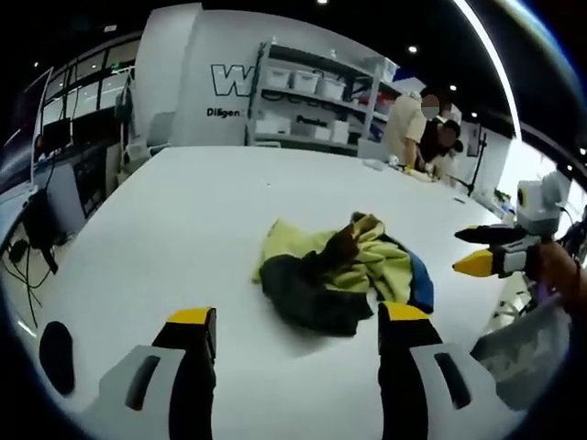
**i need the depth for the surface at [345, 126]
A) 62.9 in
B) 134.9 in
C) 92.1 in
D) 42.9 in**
C

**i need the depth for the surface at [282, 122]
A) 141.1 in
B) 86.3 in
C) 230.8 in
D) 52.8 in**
B

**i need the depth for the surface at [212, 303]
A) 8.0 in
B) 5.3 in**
A

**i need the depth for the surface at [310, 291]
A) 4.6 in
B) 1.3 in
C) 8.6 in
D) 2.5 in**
C

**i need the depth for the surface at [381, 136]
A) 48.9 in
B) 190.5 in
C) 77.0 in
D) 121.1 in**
D

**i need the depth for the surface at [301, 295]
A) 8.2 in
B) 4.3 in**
A

